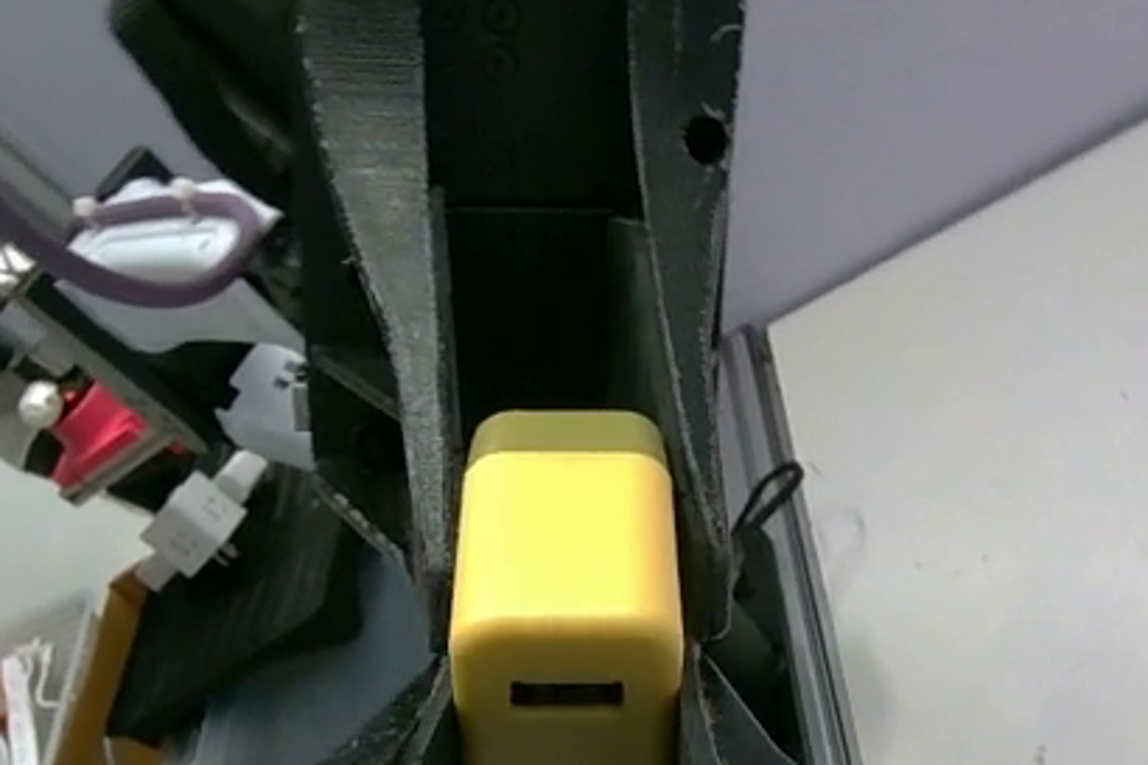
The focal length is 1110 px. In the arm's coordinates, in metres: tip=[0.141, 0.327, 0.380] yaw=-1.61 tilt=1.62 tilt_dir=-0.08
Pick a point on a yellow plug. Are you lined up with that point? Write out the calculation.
Yellow plug: at (567, 601)
Spot straight below the gripper: below the picture
Gap right in the picture ≈ 0.016 m
Gap up in the picture ≈ -0.010 m (as if seen from straight overhead; perspective puts the point's pixel above the landing spot)
Picture right, in the arm's axes = (cos(yaw), sin(yaw)) = (cos(-1.61), sin(-1.61)) = (-0.039, -0.999)
Picture up, in the arm's axes = (-sin(yaw), cos(yaw)) = (0.999, -0.039)
Move = gap right × picture right + gap up × picture up = 0.016 × (-0.039, -0.999) + (-0.010) × (0.999, -0.039) = (-0.011, -0.016) m
New position = tip + move = (0.141, 0.327) + (-0.011, -0.016) = (0.130, 0.311) m
Length of the move = √((-0.011)² + (-0.016)²) = 0.019 m
Lined up (within 0.02 m)? 0.019 < 0.02, so yes
